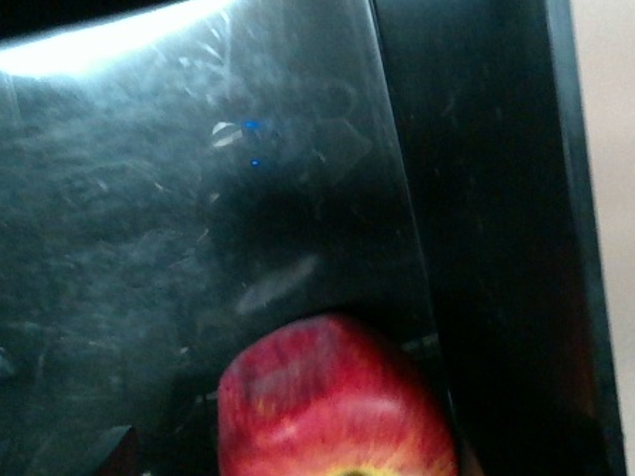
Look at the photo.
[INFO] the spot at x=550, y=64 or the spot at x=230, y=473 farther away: The spot at x=230, y=473.
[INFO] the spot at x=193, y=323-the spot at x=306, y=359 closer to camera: The spot at x=306, y=359.
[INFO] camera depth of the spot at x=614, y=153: 193 millimeters.
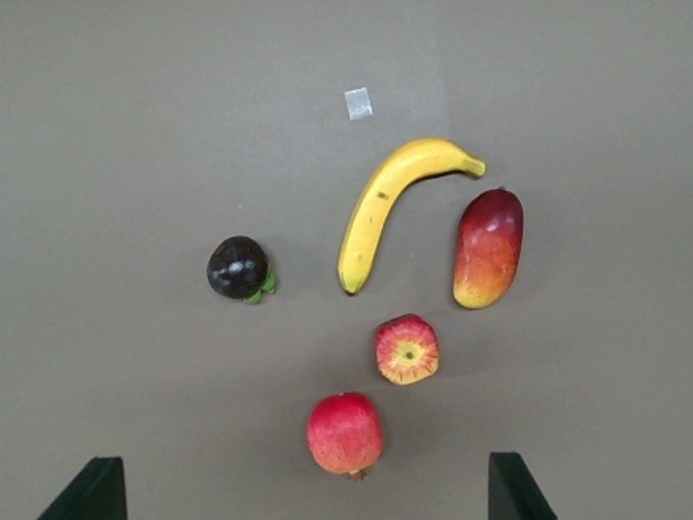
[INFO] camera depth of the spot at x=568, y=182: 643 millimeters.
